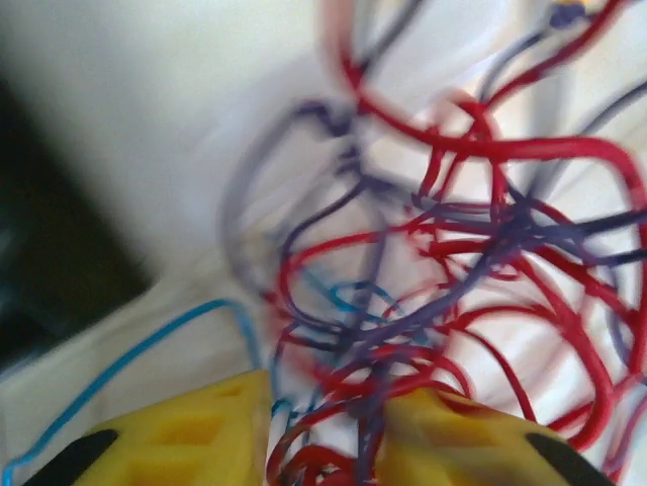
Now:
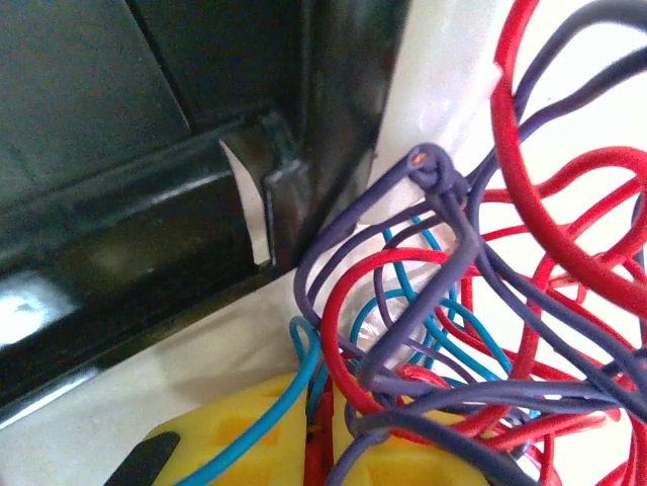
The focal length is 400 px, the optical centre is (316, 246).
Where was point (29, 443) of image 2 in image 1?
out of view
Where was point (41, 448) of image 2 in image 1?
out of view
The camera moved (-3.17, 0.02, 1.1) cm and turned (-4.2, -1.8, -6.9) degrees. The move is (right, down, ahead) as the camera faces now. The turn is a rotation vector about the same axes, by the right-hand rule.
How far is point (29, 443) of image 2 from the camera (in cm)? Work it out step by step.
Same point in image 1: out of view, so can't triangulate
Estimated depth ~ 7.3 cm
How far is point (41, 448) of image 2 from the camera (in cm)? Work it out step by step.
Same point in image 1: out of view, so can't triangulate
Estimated depth ~ 7.4 cm
